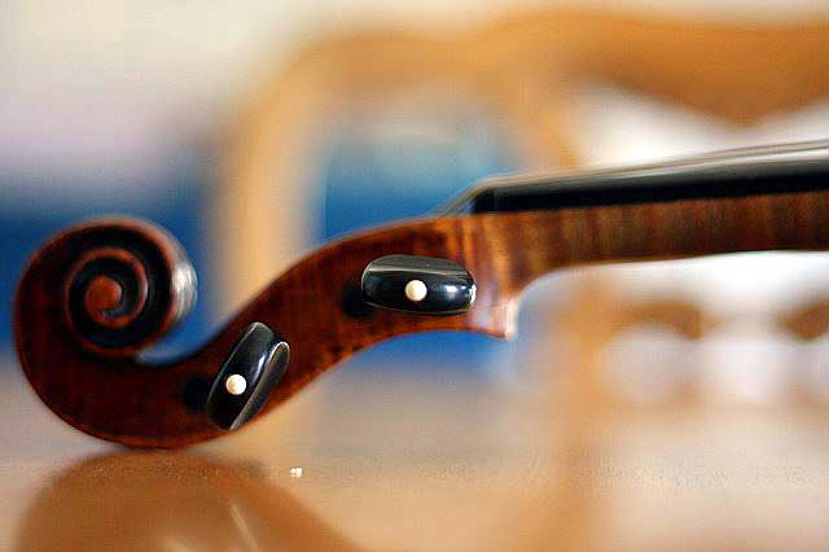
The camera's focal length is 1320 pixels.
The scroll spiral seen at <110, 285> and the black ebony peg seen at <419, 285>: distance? around 7.5 centimetres
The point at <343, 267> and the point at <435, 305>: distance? around 3.7 centimetres
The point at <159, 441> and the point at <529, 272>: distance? around 9.5 centimetres
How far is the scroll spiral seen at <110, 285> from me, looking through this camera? around 29.9 centimetres
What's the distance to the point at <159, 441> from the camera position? around 30.8 centimetres
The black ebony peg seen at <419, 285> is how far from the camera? around 27.4 centimetres
